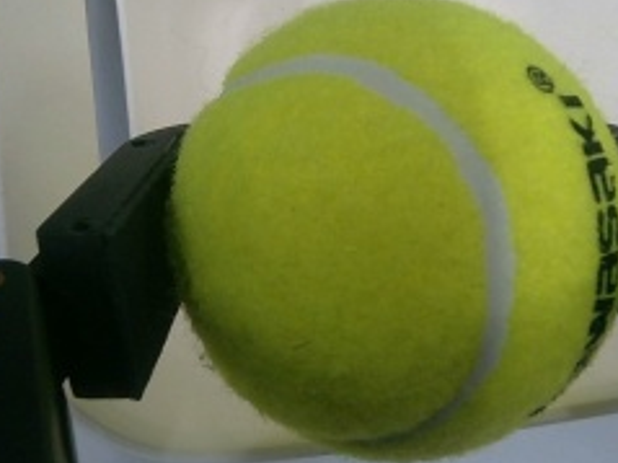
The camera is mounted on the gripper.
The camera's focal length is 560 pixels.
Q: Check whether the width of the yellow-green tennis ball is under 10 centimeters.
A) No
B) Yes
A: B) Yes
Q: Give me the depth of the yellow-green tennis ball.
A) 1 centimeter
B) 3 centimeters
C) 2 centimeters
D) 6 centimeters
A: D) 6 centimeters
